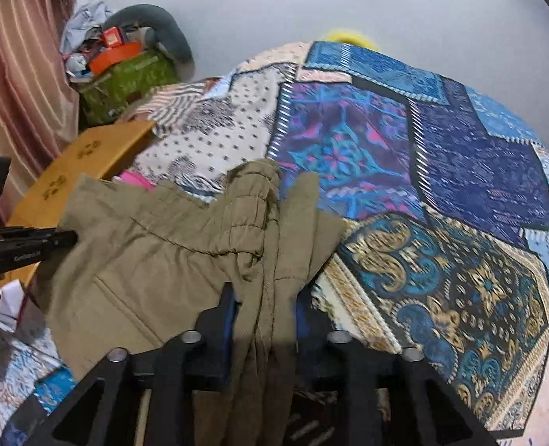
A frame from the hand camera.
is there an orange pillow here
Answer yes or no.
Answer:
No.
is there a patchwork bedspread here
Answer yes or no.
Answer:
Yes.
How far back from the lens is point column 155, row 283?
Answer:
13.8 centimeters.
